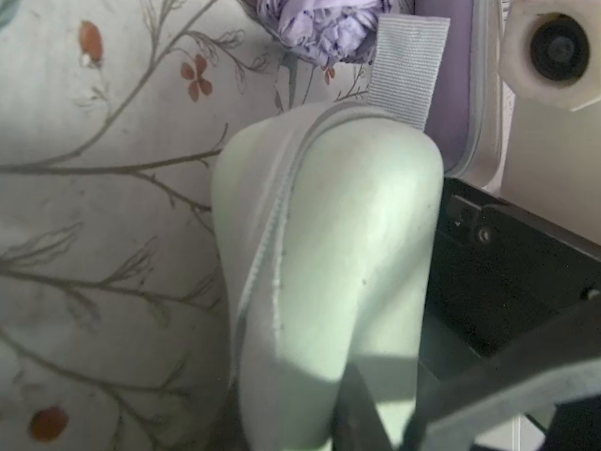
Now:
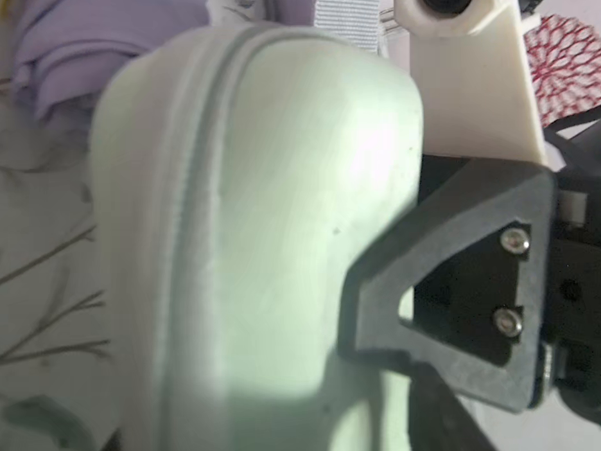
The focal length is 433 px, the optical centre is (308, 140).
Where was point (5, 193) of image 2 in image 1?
[237, 80]
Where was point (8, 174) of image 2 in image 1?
[240, 65]
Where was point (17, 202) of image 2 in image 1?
[242, 89]
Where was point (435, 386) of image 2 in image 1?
on the gripper
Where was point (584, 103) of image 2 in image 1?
out of view
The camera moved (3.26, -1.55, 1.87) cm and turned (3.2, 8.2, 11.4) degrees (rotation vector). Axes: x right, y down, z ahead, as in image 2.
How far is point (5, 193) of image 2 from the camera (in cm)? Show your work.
Match in image 1: (237, 80)
Lens distortion: small
Corrected for the turn = (237, 80) rotated by (-3.2, -8.2, -11.4) degrees = (164, 125)
Shift in x = 164 − 5 = 159 px
Pixels from centre = 164 − 308 = -144 px
Depth = (focal length × move right − pixels from centre × move ahead) ÷ shift = (433 × 3.26 − (-144) × 1.87) ÷ 159 = (1411.58 − (-269.28)) ÷ 159 = 1680.86 ÷ 159 = 10.6 cm
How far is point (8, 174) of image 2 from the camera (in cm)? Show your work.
Match in image 1: (240, 65)
Lens distortion: small
Corrected for the turn = (240, 65) rotated by (-3.2, -8.2, -11.4) degrees = (164, 109)
Shift in x = 164 − 8 = 156 px
Pixels from centre = 164 − 308 = -144 px
Depth = (focal length × move right − pixels from centre × move ahead) ÷ shift = (433 × 3.26 − (-144) × 1.87) ÷ 156 = (1411.58 − (-269.28)) ÷ 156 = 1680.86 ÷ 156 = 10.8 cm
